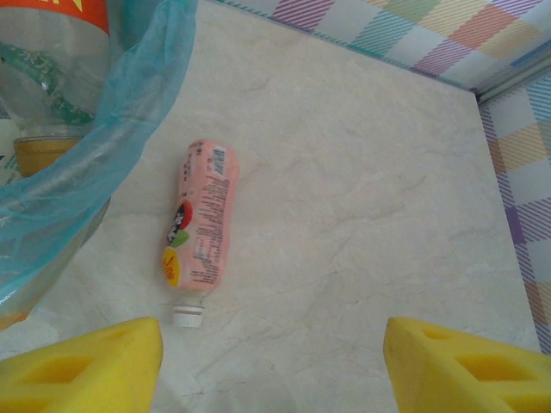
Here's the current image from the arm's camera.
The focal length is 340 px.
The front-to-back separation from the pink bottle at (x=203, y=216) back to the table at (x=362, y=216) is 18.6 centimeters.
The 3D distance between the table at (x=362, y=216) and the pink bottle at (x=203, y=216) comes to 28.7 centimeters.
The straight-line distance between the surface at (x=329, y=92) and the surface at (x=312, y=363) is 43.5 centimeters.
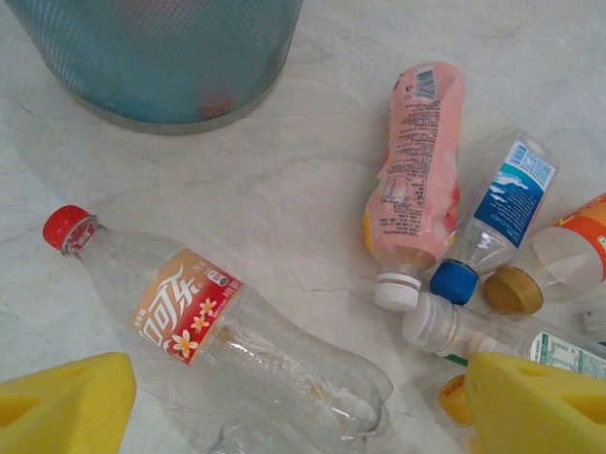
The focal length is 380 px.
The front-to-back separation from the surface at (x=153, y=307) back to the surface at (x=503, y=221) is 6.9 centimeters.
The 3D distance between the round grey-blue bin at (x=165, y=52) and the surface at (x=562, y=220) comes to 33.2 centimeters.
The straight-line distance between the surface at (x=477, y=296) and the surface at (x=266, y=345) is 19.3 centimeters.
